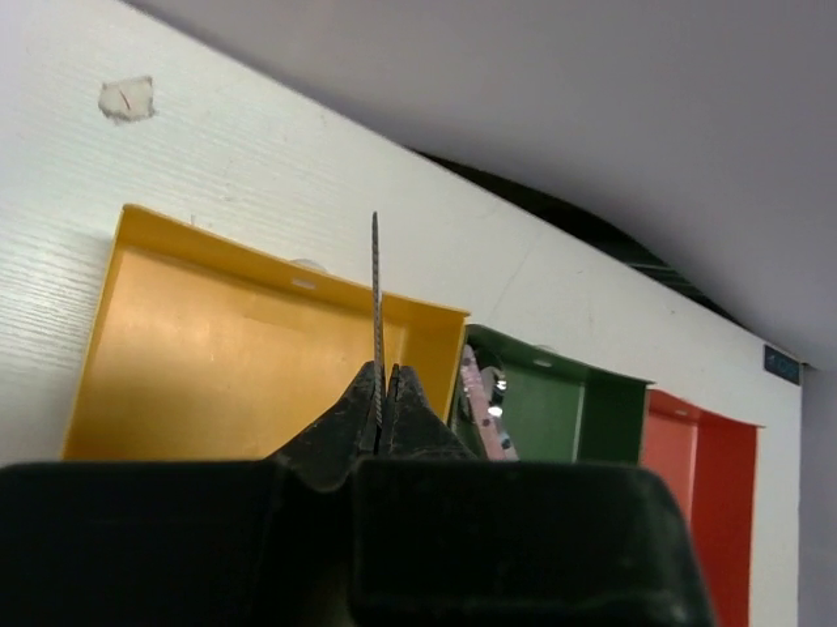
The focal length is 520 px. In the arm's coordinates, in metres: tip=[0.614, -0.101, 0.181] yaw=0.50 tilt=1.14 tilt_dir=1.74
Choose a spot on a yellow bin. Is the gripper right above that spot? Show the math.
Yellow bin: at (225, 345)
Spot straight below the gripper: (229, 383)
Error right in the picture ≈ -0.004 m
Error up in the picture ≈ 0.022 m
Picture right, in the arm's axes = (cos(yaw), sin(yaw)) = (cos(0.50), sin(0.50)) = (0.878, 0.479)
Picture up, in the arm's axes = (-sin(yaw), cos(yaw)) = (-0.479, 0.878)
Move = error right · picture right + error up · picture up = -0.004 · (0.878, 0.479) + 0.022 · (-0.479, 0.878) = (-0.014, 0.017) m
Target = tip + move = (0.614, -0.101) + (-0.014, 0.017) = (0.600, -0.084) m
Distance to move = √((-0.014)² + 0.017²) = 0.022 m
Lined up (within 0.02 m)? 0.022 ≥ 0.02, so no
